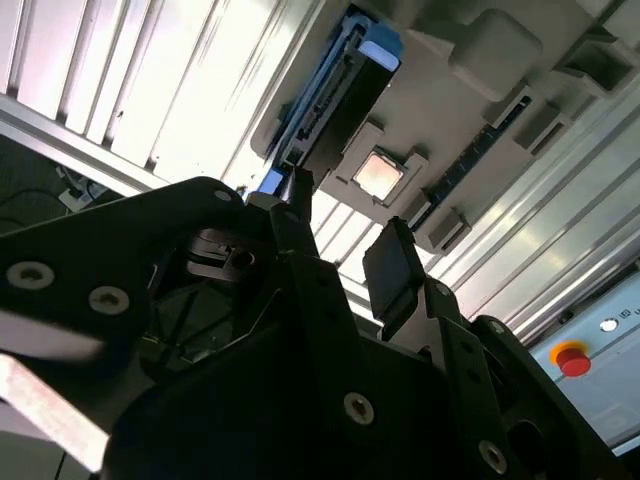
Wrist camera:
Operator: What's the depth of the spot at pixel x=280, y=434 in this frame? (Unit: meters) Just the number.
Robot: 0.063
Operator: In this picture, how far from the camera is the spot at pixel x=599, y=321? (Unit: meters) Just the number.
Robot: 0.393
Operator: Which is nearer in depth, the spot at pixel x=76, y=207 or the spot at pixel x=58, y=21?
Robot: spot at pixel x=58, y=21
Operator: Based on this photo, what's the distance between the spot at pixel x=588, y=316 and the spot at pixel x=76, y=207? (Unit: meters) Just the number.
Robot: 1.413
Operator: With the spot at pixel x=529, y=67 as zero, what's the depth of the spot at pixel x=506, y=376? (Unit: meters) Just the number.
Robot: -0.069
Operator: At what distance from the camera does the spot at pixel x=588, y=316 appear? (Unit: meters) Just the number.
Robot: 0.393
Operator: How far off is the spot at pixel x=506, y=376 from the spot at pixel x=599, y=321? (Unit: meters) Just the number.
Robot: 0.376
